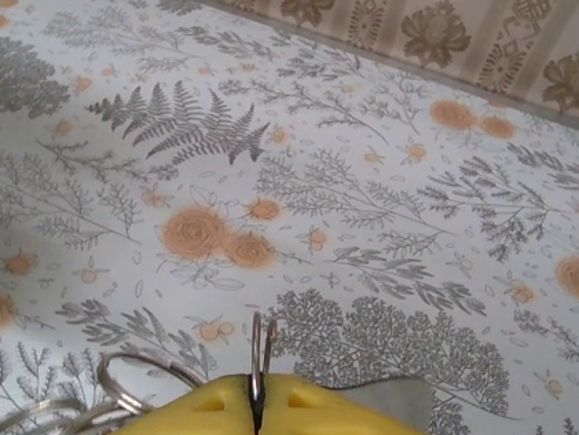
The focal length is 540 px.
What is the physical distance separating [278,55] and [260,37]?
0.034 metres

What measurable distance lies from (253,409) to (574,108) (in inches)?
21.90

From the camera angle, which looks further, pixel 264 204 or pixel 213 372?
pixel 264 204

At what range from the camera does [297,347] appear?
1.114 ft

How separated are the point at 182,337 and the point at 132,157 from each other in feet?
0.530

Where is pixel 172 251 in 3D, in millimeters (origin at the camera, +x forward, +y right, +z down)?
(371, -82, 23)

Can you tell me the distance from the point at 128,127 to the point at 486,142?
12.19 inches

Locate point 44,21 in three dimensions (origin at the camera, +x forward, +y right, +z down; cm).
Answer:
(51.9, -24.9, -19.9)

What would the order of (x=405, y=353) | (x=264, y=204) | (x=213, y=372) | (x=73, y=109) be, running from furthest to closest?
(x=73, y=109) → (x=264, y=204) → (x=405, y=353) → (x=213, y=372)

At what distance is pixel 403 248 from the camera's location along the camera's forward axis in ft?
1.306

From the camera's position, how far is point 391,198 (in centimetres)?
42.7

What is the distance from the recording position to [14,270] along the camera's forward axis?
34.6 centimetres

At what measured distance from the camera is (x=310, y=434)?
7.1 centimetres

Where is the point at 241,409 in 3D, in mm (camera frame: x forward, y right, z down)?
(77, -7, 27)

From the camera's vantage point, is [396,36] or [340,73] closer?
[340,73]

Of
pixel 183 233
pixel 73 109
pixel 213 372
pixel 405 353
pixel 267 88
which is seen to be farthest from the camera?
pixel 267 88

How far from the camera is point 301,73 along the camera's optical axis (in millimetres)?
512

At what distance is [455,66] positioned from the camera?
21.84 inches

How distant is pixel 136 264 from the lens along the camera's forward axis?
0.361 metres

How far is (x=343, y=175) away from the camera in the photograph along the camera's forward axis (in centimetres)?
43.5

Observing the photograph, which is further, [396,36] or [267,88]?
[396,36]

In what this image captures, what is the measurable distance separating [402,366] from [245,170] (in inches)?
7.39
